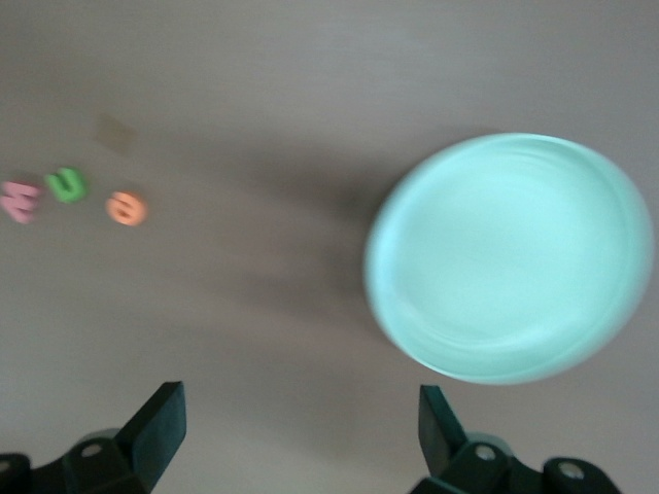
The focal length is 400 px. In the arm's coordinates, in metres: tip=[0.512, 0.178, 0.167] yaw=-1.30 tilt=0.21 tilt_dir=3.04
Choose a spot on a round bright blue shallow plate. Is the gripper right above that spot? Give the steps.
Round bright blue shallow plate: at (509, 252)
Spot straight below the gripper: (332, 257)
Gap right in the image ≈ 0.139 m
Gap up in the image ≈ 0.007 m
Image right, in the arm's axes = (cos(yaw), sin(yaw)) = (cos(-1.30), sin(-1.30)) = (0.267, -0.964)
Image up, in the arm's axes = (-sin(yaw), cos(yaw)) = (0.964, 0.267)
Move = gap right × image right + gap up × image up = 0.139 × (0.267, -0.964) + 0.007 × (0.964, 0.267) = (0.044, -0.132) m
Target = tip + move = (0.512, 0.178) + (0.044, -0.132) = (0.556, 0.046) m
Length of the move = √(0.044² + (-0.132)²) = 0.139 m
Lined up (within 0.02 m)? 0.139 ≥ 0.02, so no
